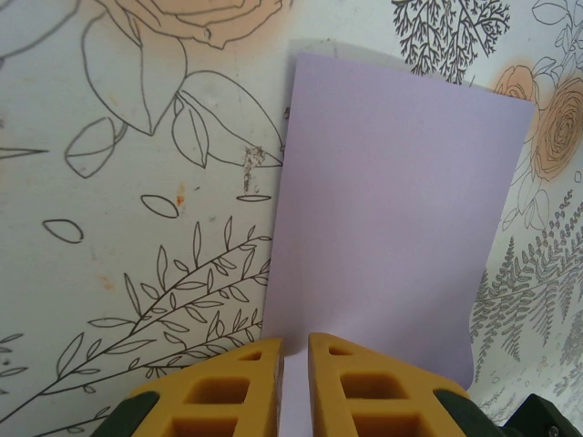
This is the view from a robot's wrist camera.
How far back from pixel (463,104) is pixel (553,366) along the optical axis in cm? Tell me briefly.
The camera's distance to pixel (553,366) is greater than its distance to pixel (463,104) by 13.5 centimeters.
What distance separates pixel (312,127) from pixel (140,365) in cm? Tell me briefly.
Going straight from pixel (312,127) to pixel (140,365) covers 6.2 centimeters.
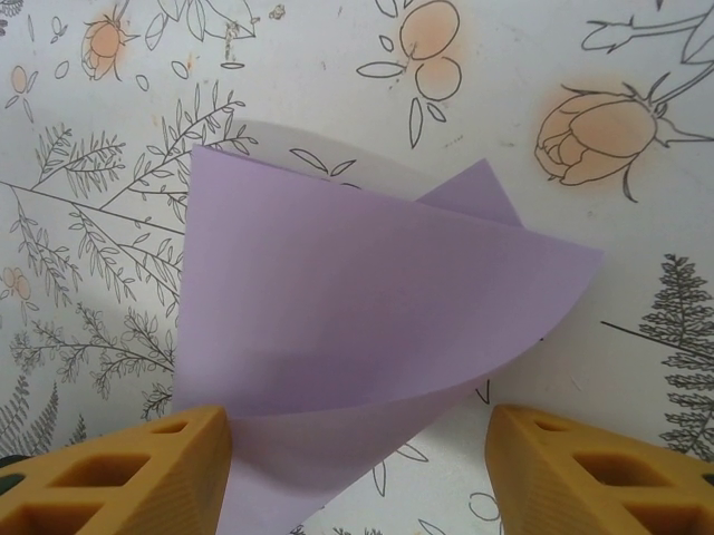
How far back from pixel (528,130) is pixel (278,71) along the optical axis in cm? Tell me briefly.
The camera's distance to pixel (278,71) is greater than its distance to pixel (528,130) by 2.3 centimeters.
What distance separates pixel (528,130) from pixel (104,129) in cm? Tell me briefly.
Going straight from pixel (528,130) to pixel (104,129) covers 12.7 centimeters.
